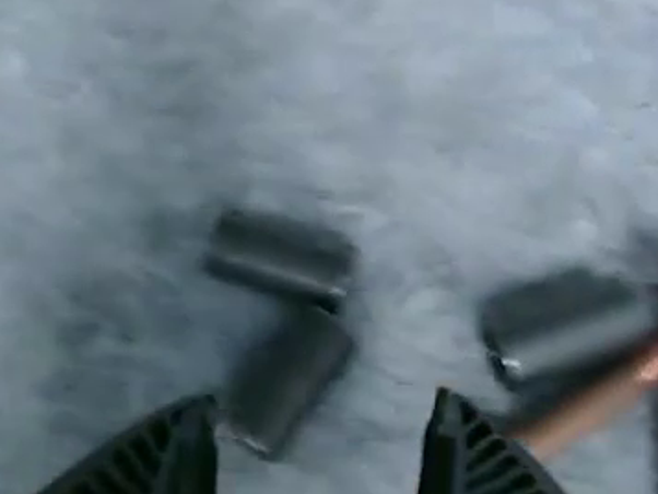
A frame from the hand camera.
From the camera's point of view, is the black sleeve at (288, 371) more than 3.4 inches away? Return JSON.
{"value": true}
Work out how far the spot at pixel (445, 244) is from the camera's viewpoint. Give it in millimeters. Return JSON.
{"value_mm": 208}
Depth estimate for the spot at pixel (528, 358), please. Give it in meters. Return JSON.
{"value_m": 0.183}
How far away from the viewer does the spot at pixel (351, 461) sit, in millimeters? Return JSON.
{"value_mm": 186}
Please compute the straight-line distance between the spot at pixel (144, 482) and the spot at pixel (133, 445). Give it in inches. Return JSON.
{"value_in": 0.3}
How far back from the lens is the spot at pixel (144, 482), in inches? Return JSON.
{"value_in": 4.2}
